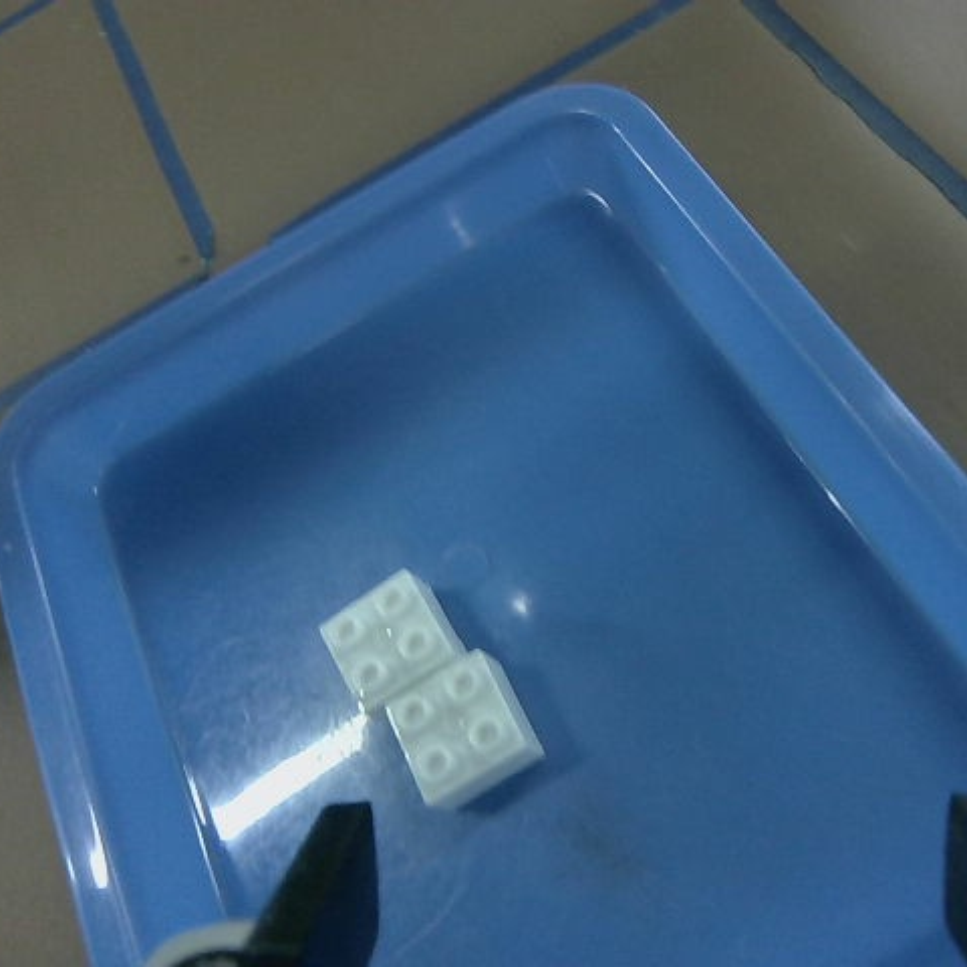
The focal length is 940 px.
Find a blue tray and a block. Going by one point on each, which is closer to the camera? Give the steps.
Blue tray: at (530, 377), depth ≈ 32.0 cm
Block: at (464, 730), depth ≈ 25.6 cm
Depths: 25.6 < 32.0
Closer: block
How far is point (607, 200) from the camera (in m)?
0.341
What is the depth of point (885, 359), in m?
0.294
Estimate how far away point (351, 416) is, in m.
0.331
